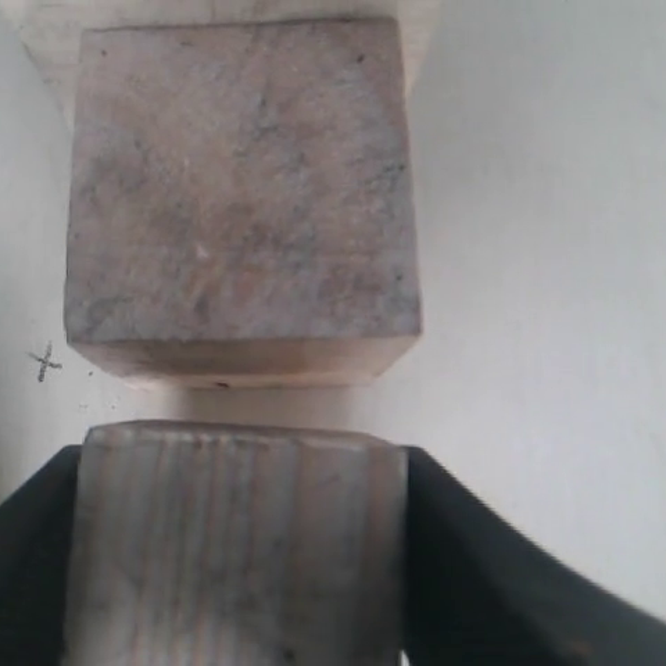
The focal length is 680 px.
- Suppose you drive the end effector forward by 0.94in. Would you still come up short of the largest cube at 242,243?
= no
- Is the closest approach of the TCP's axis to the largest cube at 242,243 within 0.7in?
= no
